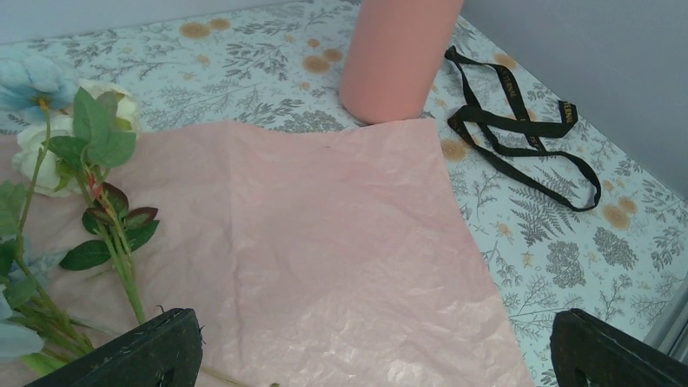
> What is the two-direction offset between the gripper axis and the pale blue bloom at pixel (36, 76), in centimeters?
27.8 centimeters left / 2.9 centimeters up
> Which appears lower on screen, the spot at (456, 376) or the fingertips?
the spot at (456, 376)
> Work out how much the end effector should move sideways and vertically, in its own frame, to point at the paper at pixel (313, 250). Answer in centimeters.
6.4 centimeters left / 14.5 centimeters down
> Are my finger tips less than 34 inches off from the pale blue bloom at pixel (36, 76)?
yes
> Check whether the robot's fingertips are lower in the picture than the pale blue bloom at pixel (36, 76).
yes
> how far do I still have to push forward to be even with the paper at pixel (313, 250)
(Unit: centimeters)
25.3 centimeters
